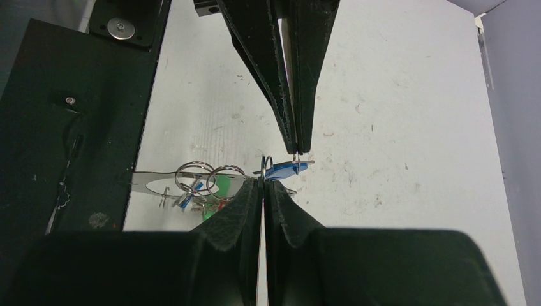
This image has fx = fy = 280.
**Question:** depth from camera for the point at (67, 144)
[meters] Digits only.
**Answer:** 0.287

**Question:** Can you estimate how far the point at (215, 87) is from the point at (67, 144)? [meters] Digits only.
**Answer:** 0.183

**Question:** Between the point at (355, 189) and the point at (326, 108), what's the distance? [meters] Digits only.
**Answer:** 0.134

**Question:** does the point at (487, 69) sit further than 0.4 m away from the lens
**Answer:** yes

